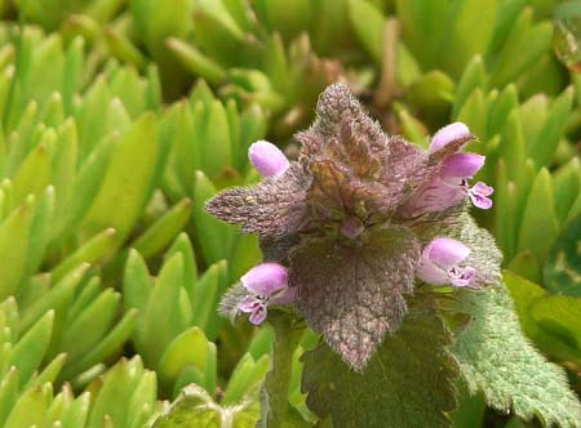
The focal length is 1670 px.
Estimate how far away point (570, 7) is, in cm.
26.5
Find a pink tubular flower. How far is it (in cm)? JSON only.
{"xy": [452, 186], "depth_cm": 16.2}
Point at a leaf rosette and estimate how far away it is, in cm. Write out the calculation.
Position in the image: (359, 221)
Edges: (297, 308), (449, 125)
Size in pixels = √((449 − 297)² + (308 − 125)²) = 238 px
Actual size ≈ 2.3 cm
Distance = focal length × actual size / size in pixels = 1670 × 2.3 / 238 = 16.1 cm
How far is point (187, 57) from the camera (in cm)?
26.9
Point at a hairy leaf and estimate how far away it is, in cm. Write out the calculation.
Position in the image: (355, 289)
Edges: (323, 334), (399, 228)
Size in pixels = √((399 − 323)² + (334 − 228)²) = 130 px
Actual size ≈ 1.2 cm
Distance = focal length × actual size / size in pixels = 1670 × 1.2 / 130 = 15.4 cm
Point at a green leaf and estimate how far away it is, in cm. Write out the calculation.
Position in the image: (131, 175)
Edges: (109, 226), (152, 115)
Size in pixels = √((152 − 109)² + (226 − 115)²) = 119 px
Actual size ≈ 1.6 cm
Distance = focal length × actual size / size in pixels = 1670 × 1.6 / 119 = 22.5 cm
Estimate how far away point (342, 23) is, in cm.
28.0
